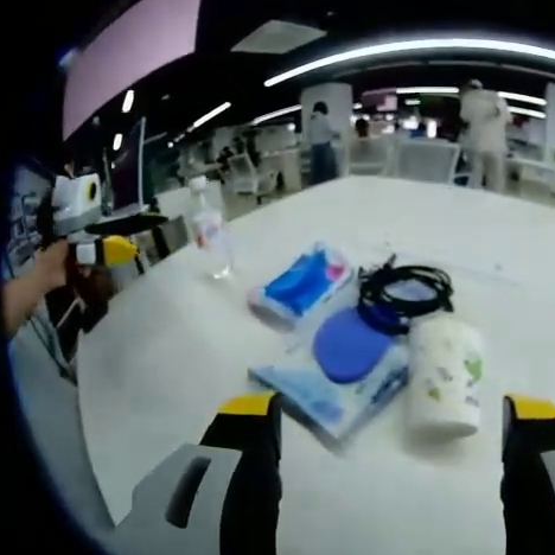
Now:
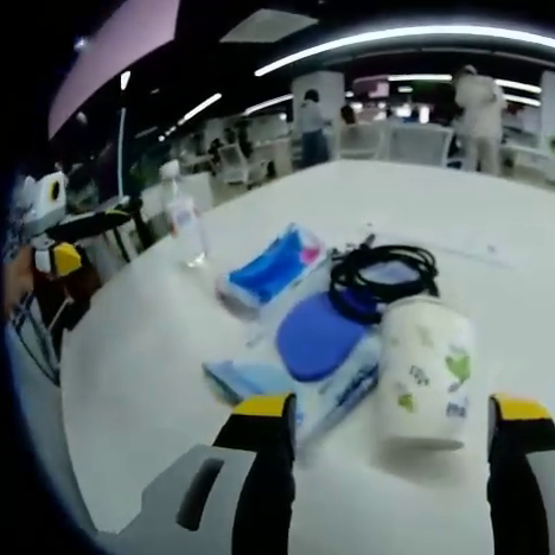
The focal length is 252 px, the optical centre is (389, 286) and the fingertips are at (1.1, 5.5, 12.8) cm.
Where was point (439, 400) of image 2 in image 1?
[459, 394]
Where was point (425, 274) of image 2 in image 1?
[441, 292]
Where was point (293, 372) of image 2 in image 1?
[330, 376]
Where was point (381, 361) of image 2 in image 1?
[410, 365]
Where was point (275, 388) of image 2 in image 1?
[316, 389]
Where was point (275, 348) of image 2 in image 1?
[312, 355]
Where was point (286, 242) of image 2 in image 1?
[314, 260]
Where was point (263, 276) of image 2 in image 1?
[295, 291]
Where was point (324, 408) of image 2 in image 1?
[360, 405]
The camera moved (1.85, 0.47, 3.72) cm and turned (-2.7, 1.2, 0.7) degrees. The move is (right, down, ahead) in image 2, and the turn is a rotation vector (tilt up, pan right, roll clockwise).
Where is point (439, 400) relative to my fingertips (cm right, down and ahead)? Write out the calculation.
In image 1: (459, 394)
Lens distortion: too large to triangulate
Depth by eye ≈ 11.4 cm
Right of the camera ≈ 2.5 cm
Down from the camera ≈ 5.6 cm
From the fingertips = (right, down, depth) - fingertips = (2.5, 5.6, 11.4) - (1.1, 5.5, 12.8) = (1.4, 0.1, -1.4) cm
Between the fingers? yes
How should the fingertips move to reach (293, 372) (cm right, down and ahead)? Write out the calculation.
In image 1: (330, 376)
Lens distortion: too large to triangulate
Depth by eye ≈ 17.4 cm
Right of the camera ≈ -7.3 cm
Down from the camera ≈ 6.6 cm
From the fingertips = (right, down, depth) - fingertips = (-7.3, 6.6, 17.4) - (1.1, 5.5, 12.8) = (-8.4, 1.1, 4.6) cm
Between the fingers? no
